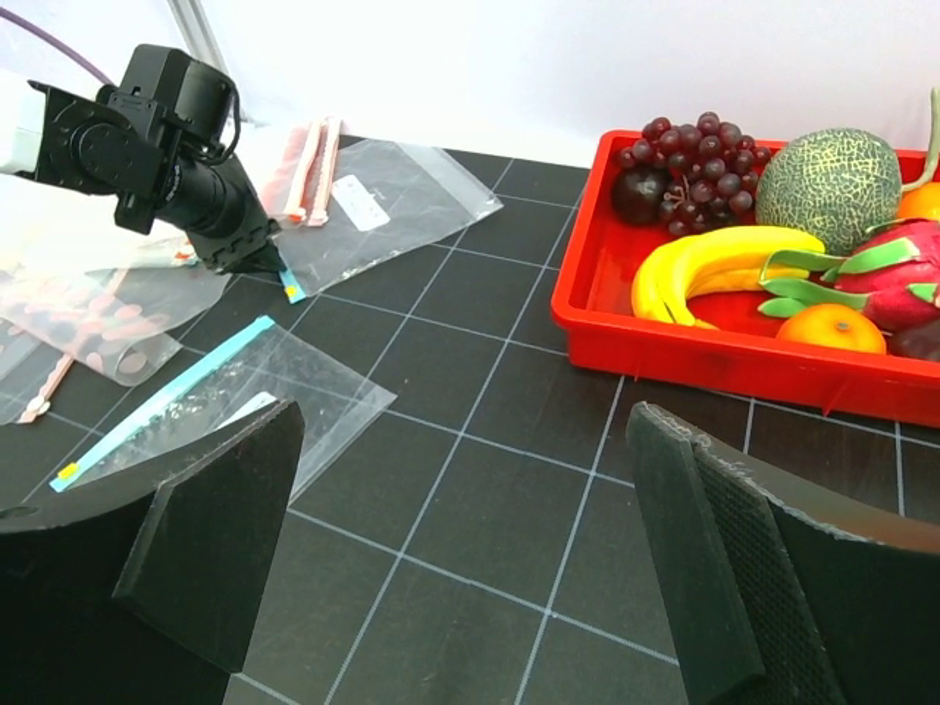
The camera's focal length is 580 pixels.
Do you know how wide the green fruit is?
approximately 4.2 in

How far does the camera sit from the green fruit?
approximately 18.7 in

